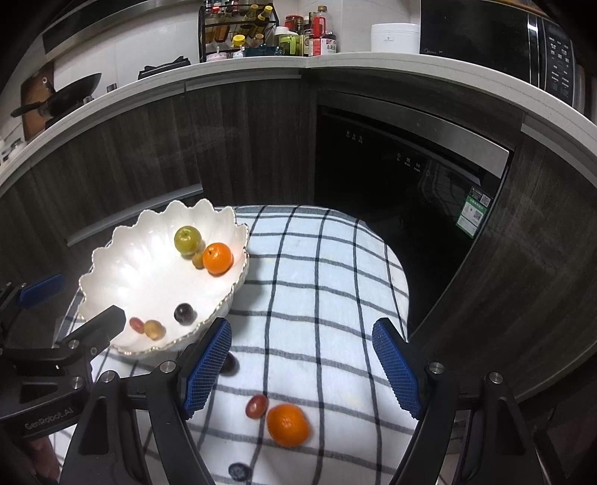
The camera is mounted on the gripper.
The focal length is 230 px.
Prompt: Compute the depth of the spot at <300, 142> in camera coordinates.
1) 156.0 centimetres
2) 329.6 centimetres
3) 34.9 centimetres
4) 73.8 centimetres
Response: 4) 73.8 centimetres

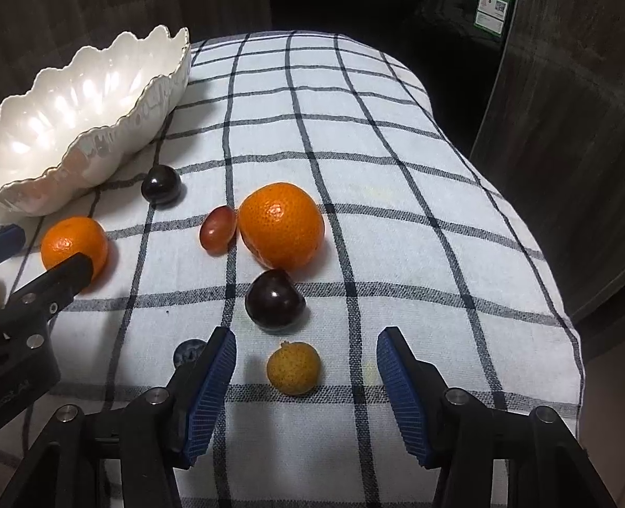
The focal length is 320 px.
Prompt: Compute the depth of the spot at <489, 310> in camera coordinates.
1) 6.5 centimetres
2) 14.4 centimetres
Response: 2) 14.4 centimetres

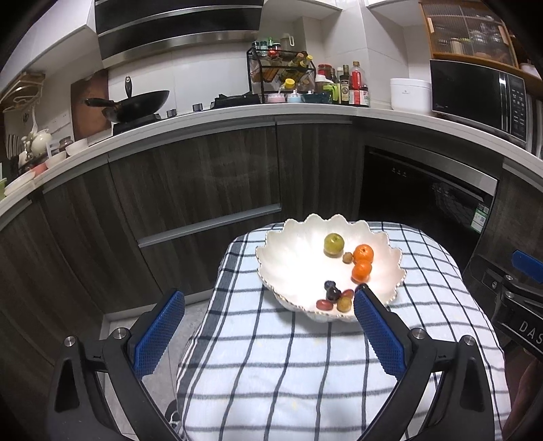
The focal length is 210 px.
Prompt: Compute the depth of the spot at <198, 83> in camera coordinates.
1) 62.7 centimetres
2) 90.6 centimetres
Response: 2) 90.6 centimetres

